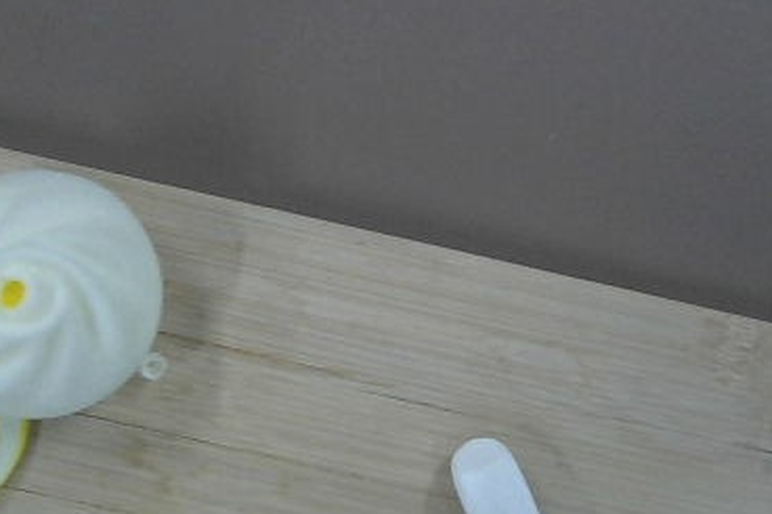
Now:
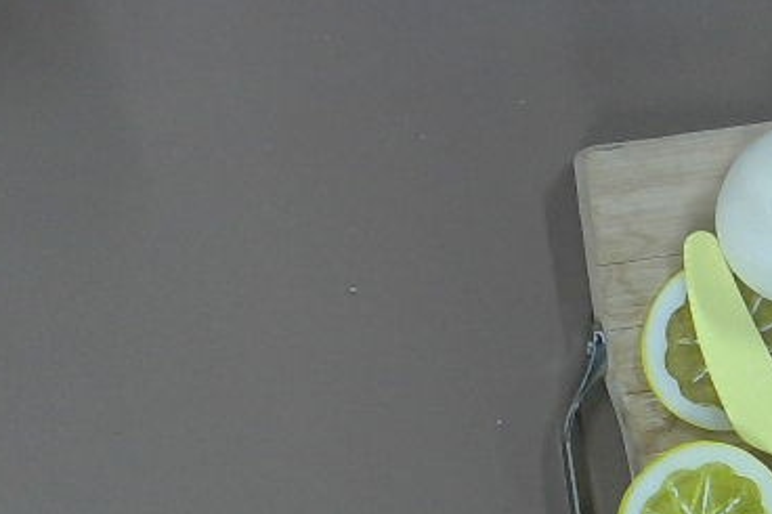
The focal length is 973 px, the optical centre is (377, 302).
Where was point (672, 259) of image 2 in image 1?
out of view
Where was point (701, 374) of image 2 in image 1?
out of view
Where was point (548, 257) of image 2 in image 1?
out of view
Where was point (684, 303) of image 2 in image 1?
out of view
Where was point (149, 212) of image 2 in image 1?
out of view
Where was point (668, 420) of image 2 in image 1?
out of view
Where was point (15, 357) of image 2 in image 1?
out of view
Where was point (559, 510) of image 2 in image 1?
out of view
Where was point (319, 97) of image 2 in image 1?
out of view
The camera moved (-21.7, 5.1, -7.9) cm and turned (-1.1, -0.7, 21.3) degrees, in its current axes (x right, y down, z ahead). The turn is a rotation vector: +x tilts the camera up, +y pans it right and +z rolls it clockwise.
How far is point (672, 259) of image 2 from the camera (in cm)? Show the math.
In image 1: out of view, so can't triangulate
Estimated depth ≈ 33.0 cm
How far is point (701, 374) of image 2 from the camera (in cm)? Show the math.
In image 1: out of view, so can't triangulate
Estimated depth ≈ 32.7 cm
